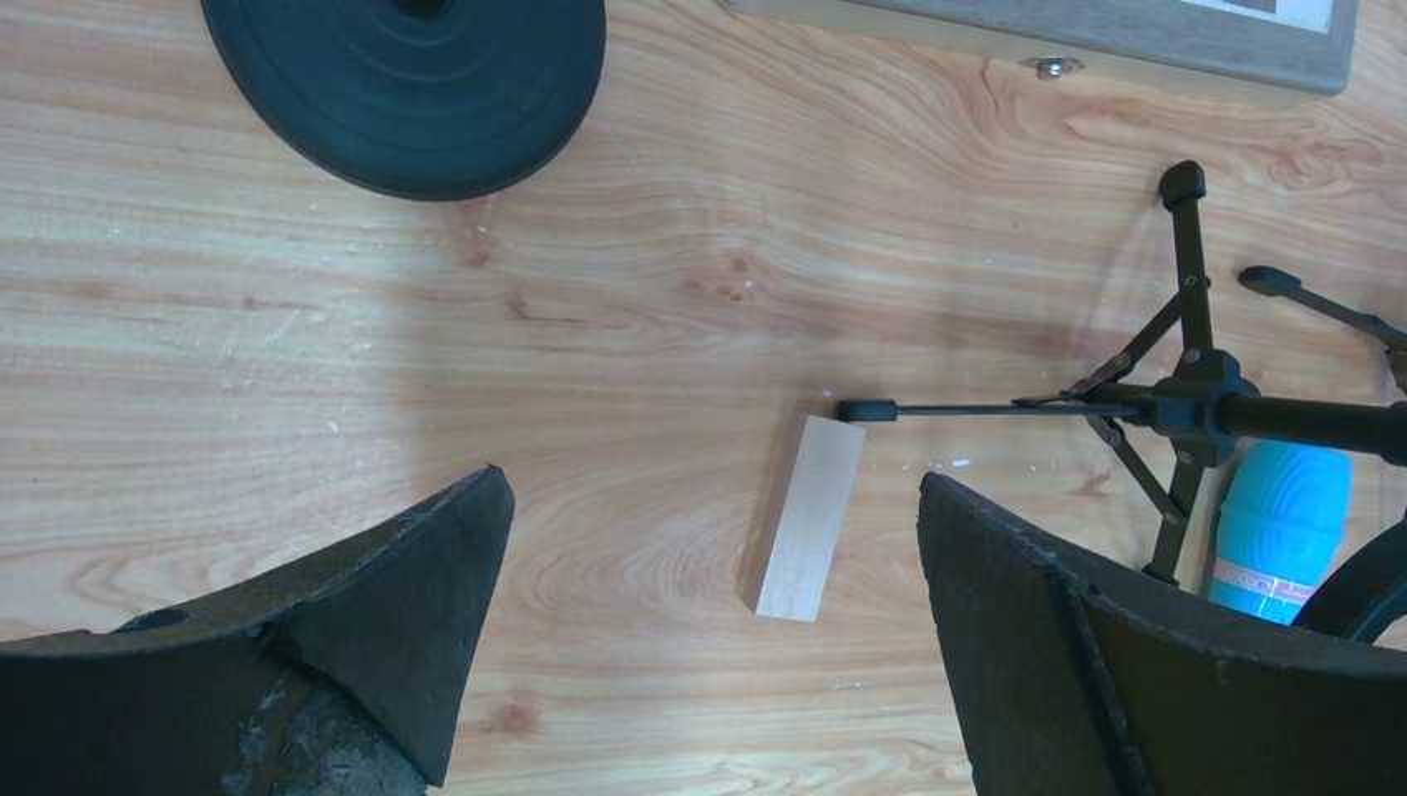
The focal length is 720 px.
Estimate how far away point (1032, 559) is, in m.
0.10
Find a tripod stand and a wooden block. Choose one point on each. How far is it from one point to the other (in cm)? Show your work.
Tripod stand: at (1203, 407), depth ≈ 24.2 cm
Wooden block: at (813, 488), depth ≈ 26.2 cm
Gap across the image ≈ 13.4 cm
Depth gap = 26.2 - 24.2 = 2.0 cm
Total distance = sqrt(gap across the image^2 + depth gap^2) = sqrt(13.4^2 + 2.0^2) = 13.5 cm
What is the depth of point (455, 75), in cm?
20.5
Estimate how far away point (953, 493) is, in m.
0.13
